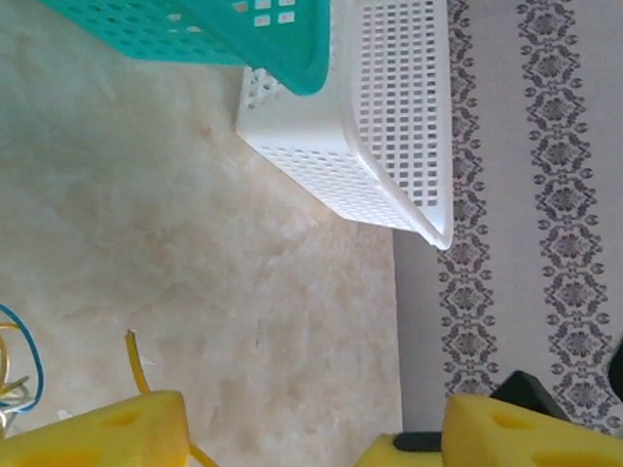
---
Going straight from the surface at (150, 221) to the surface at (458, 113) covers 22 inches.
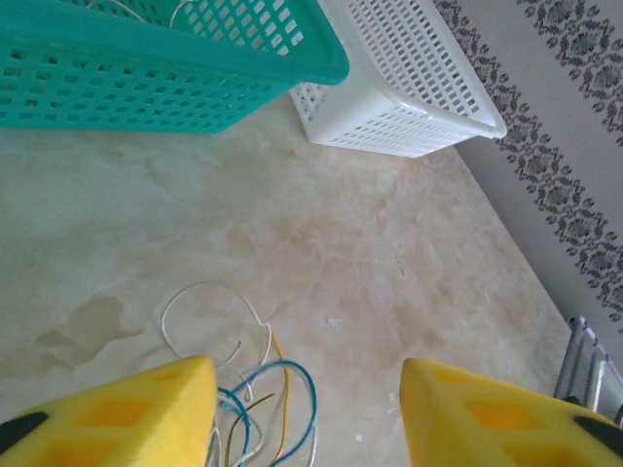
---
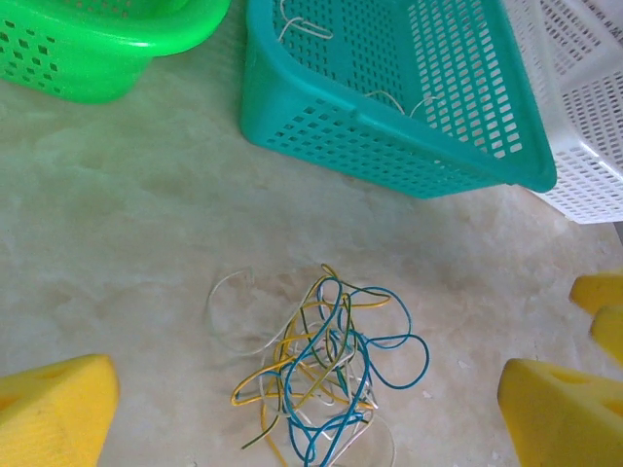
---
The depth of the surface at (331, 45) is 15 inches.
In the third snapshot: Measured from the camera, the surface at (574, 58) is 22 inches away.
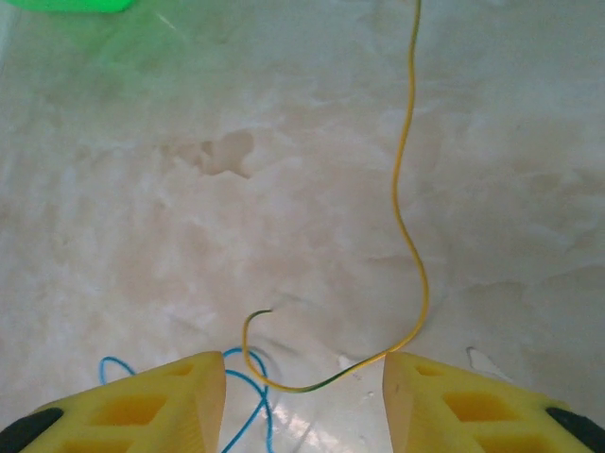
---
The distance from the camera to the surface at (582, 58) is 5 inches.
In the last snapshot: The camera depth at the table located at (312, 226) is 7 inches.
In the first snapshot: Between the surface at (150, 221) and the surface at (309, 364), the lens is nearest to the surface at (150, 221).
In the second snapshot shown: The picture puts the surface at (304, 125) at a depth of 14 inches.
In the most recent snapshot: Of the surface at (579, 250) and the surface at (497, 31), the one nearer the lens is the surface at (579, 250).
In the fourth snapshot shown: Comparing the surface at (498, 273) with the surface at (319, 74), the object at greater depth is the surface at (319, 74).
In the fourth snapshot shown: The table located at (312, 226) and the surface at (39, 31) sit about 15 inches from each other.
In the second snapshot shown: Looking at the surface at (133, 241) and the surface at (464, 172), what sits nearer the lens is the surface at (133, 241).
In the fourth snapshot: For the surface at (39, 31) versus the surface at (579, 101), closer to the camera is the surface at (579, 101).
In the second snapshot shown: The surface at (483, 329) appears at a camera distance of 16 inches.
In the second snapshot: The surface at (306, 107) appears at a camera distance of 14 inches.
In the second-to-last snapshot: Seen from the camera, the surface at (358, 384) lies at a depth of 10 inches.
